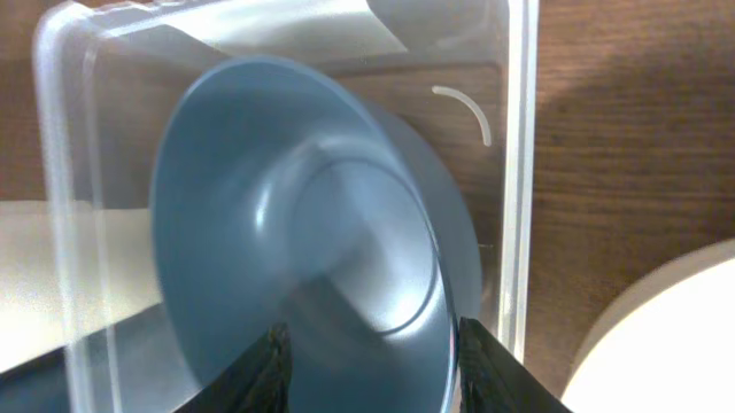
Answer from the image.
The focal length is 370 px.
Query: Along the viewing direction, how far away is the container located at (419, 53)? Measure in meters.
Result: ~0.183 m
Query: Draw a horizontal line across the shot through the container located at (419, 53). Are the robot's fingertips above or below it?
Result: Below
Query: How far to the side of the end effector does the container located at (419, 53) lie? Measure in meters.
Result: 0.027 m right
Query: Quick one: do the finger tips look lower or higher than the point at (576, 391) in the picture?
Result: Higher
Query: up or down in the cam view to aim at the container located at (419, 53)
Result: Up
